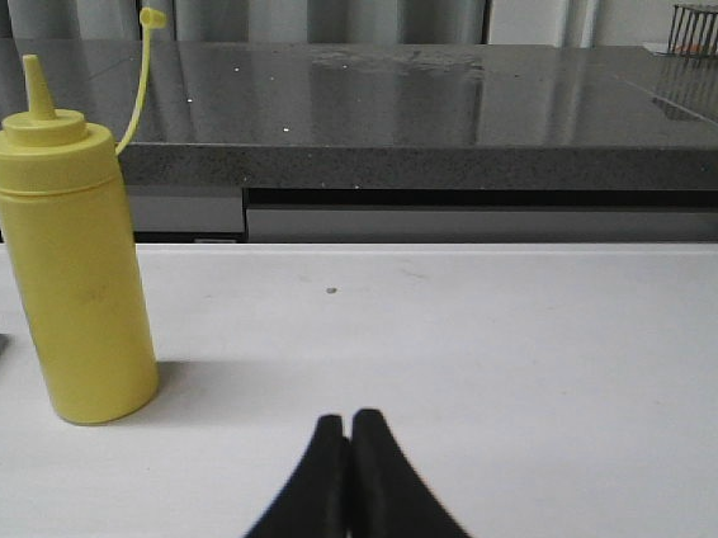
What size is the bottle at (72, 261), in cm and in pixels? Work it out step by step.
Real span ~ 19.4 cm
Opposite edges: (28, 56), (107, 420)
Apparent span = sqrt((107 - 28)**2 + (420 - 56)**2) = 372 px
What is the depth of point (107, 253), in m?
0.304
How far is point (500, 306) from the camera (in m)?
0.493
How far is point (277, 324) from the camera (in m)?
0.470
